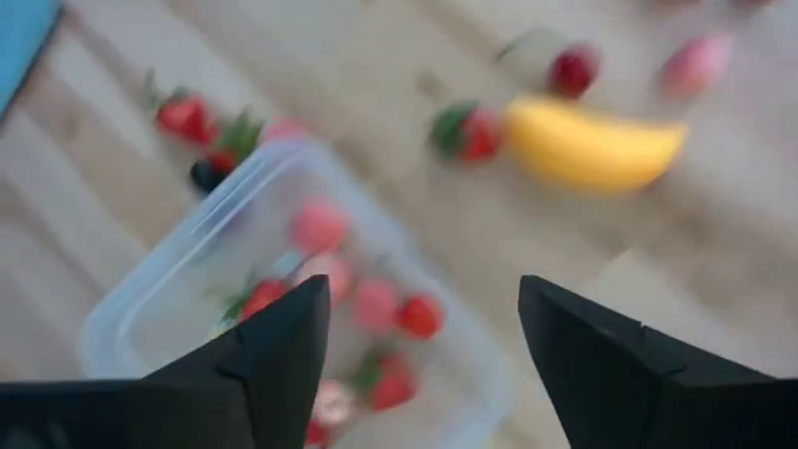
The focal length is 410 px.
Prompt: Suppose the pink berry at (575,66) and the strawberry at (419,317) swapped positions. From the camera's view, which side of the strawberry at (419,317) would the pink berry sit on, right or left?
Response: left

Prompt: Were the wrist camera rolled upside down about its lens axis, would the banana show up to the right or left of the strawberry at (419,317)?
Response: left

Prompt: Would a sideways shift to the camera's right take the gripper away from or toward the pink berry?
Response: toward

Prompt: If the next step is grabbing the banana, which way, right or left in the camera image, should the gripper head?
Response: right

